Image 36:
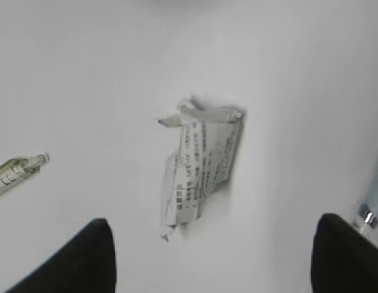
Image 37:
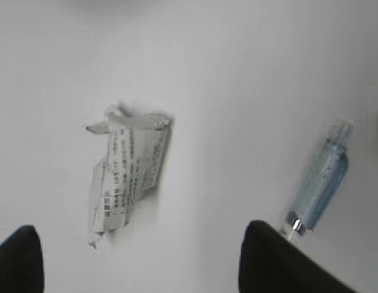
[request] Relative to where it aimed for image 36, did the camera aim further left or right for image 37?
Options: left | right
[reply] right
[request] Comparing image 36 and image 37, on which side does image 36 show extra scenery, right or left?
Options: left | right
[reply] left
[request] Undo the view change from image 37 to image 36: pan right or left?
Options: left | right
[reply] right
